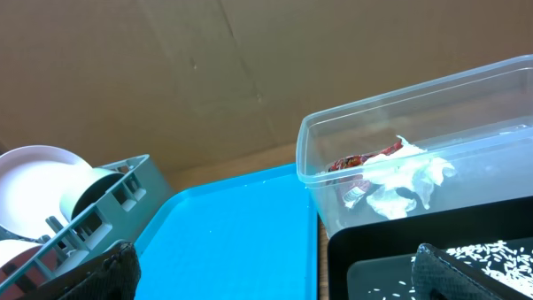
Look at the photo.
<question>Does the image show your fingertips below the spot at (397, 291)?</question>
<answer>no</answer>
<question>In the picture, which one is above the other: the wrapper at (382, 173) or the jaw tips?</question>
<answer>the wrapper at (382, 173)</answer>
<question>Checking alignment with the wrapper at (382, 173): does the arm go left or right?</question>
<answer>right</answer>
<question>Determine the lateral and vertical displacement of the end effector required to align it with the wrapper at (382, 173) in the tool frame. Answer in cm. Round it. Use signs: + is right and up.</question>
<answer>[10, -6]</answer>
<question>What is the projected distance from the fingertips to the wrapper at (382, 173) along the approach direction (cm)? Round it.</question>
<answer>17</answer>
